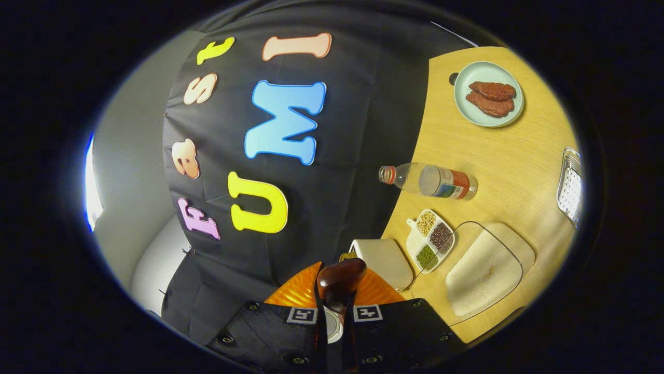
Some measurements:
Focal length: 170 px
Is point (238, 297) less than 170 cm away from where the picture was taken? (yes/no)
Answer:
yes
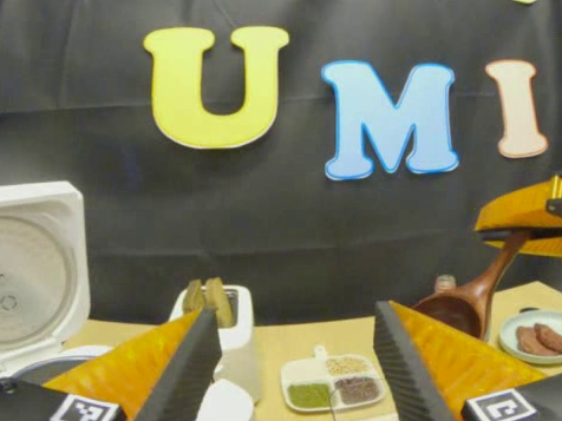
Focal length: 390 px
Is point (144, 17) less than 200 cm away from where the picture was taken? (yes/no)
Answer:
yes
